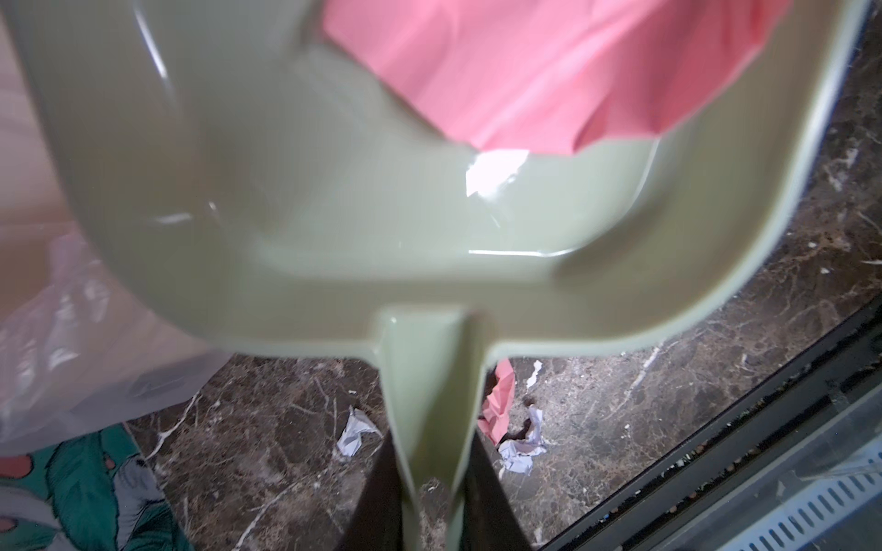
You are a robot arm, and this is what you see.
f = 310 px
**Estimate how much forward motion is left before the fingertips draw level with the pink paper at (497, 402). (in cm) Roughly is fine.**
About 17 centimetres.

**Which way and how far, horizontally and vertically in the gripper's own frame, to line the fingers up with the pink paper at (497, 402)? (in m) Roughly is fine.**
The gripper should go 0.07 metres to the right and 0.18 metres down.

